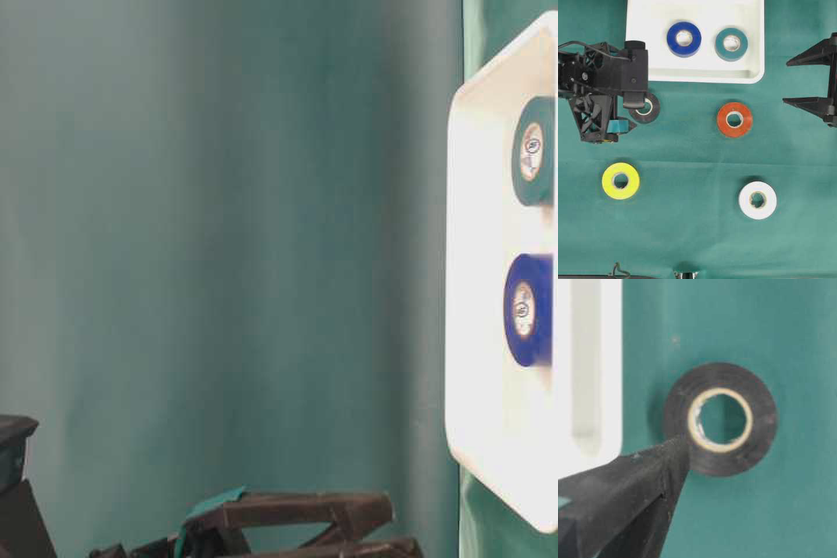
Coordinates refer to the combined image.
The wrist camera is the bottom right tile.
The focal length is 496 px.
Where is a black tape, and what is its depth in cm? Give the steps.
Location: (757, 421)
Edge pixels: (720, 362), (720, 476)
Size in pixels = 476 - 362 = 114 px
True size ~ 6.5 cm
Depth = focal length * true size / size in pixels = 496 * 6.5 / 114 = 28.3 cm
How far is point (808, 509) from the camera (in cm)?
30.9
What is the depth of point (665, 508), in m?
0.142
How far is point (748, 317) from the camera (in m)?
0.298
